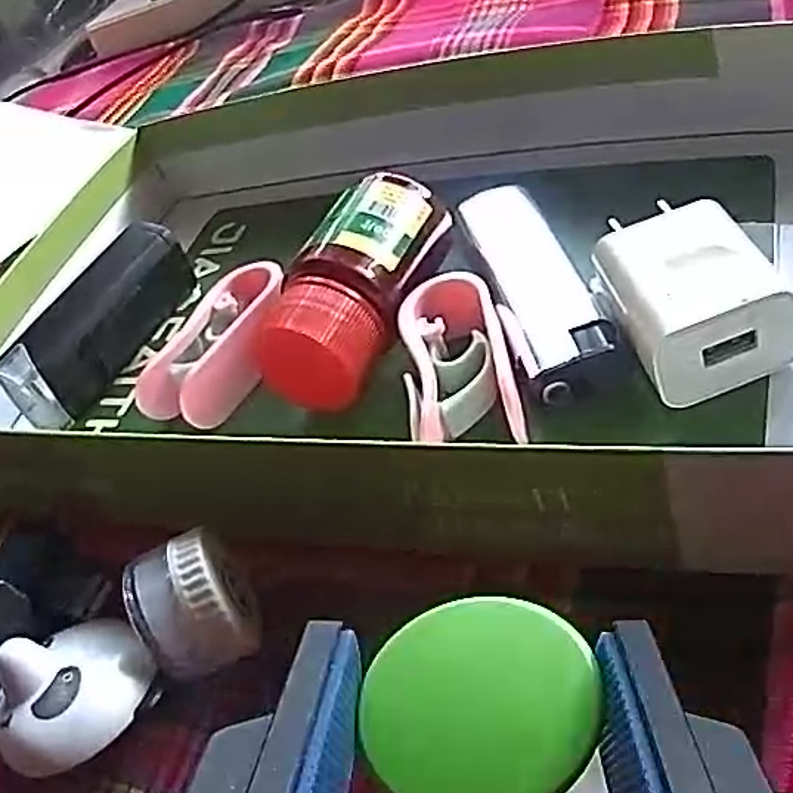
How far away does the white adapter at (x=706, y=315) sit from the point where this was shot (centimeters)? Approximately 17.2 centimeters.
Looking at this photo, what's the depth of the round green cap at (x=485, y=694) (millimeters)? Close to 113 millimeters.
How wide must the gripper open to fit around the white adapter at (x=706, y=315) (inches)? Approximately 1.3 inches.
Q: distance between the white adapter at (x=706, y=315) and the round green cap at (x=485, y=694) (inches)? Approximately 3.6 inches.
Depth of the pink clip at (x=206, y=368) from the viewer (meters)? The camera is 0.217 meters from the pink clip at (x=206, y=368).
